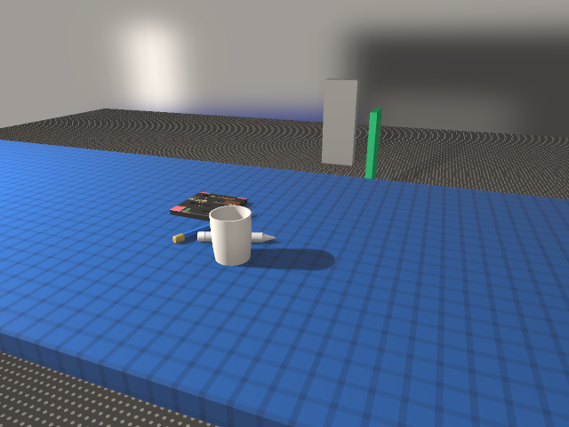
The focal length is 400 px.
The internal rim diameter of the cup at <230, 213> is 5 centimetres.
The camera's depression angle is 23 deg.
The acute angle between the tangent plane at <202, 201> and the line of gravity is 88 deg.
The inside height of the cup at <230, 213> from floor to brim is 6 centimetres.
